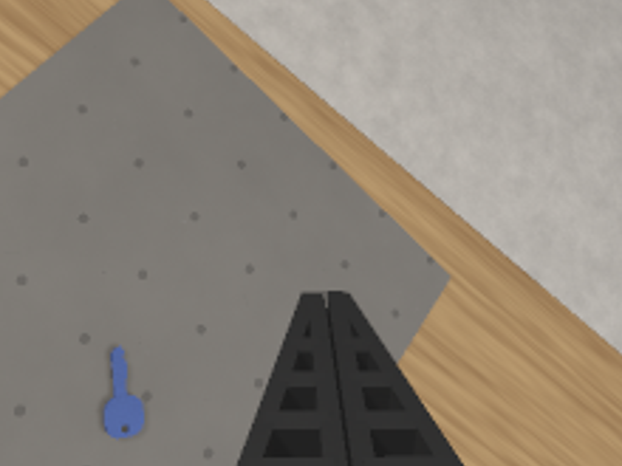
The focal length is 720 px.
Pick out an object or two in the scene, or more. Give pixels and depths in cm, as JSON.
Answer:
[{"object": "key", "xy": [122, 402], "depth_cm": 39.8}]

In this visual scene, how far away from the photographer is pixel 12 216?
38.9 cm

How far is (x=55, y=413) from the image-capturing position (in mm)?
385

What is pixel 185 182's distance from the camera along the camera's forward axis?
0.44m

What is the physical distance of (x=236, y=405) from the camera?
0.43m

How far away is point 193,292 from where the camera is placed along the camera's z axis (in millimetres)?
428

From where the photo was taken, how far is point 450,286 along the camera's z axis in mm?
508

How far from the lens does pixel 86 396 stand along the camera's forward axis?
1.291ft
